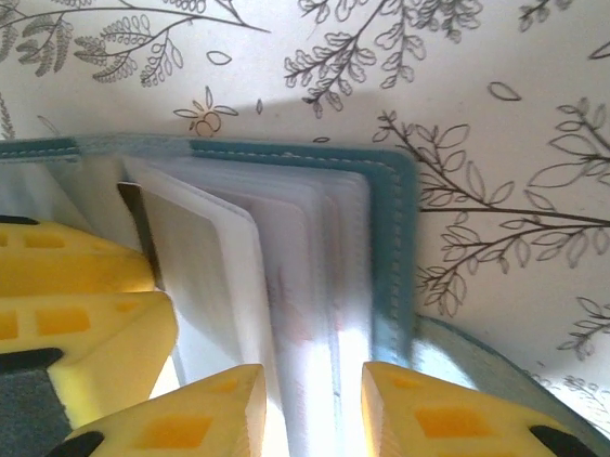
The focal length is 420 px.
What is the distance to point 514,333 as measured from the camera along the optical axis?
0.092 m

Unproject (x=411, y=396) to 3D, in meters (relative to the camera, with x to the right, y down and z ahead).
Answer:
(0.018, 0.029, 0.073)

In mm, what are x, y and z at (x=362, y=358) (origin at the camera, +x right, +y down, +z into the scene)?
(14, 32, 105)

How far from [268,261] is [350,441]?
6.0cm

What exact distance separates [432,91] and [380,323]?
0.055m

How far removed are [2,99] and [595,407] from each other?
0.191m

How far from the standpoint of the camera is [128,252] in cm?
12.5

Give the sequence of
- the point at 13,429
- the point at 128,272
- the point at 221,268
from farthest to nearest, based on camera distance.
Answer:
1. the point at 128,272
2. the point at 221,268
3. the point at 13,429

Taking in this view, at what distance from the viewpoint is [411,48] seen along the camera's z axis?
3.02 inches

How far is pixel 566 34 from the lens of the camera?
65mm

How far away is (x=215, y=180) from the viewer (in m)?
0.097

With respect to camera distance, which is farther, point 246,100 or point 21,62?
point 21,62

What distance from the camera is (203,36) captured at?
0.314 feet

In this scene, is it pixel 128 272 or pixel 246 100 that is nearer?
pixel 246 100

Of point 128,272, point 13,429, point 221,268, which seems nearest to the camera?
point 13,429

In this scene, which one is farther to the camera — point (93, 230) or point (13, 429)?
point (93, 230)

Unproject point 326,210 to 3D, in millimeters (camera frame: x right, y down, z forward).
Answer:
(4, -4, 87)

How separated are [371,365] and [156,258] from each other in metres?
0.069

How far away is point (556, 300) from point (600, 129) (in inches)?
1.37

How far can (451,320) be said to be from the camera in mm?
98

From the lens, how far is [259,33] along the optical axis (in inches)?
3.50

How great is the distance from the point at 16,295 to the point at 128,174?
42 mm

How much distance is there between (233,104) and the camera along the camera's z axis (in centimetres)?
10.0
